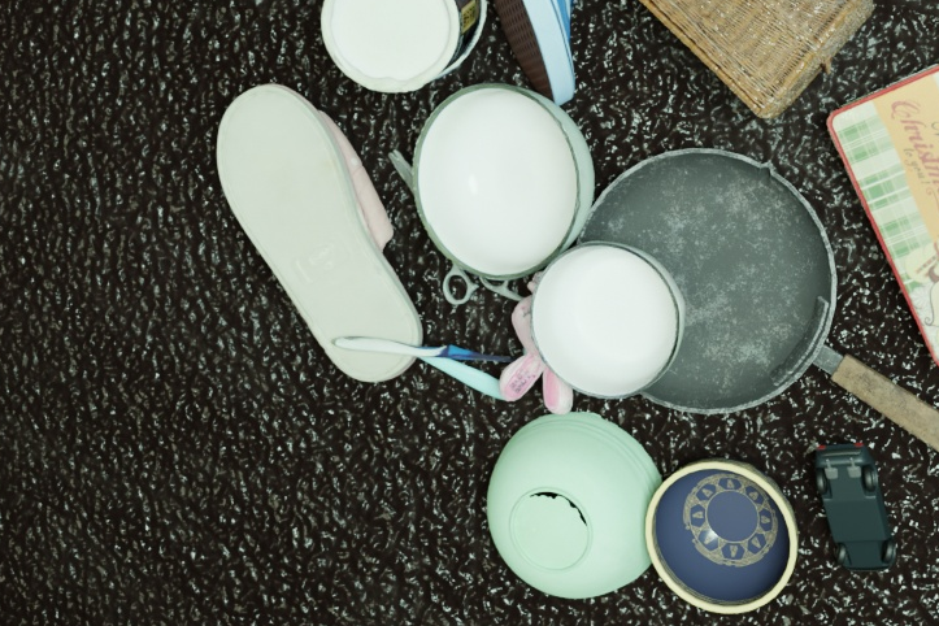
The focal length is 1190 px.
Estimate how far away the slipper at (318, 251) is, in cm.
101.8
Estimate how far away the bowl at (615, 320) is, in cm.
89.4
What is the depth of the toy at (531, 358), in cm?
95.3
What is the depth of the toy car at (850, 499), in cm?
87.9
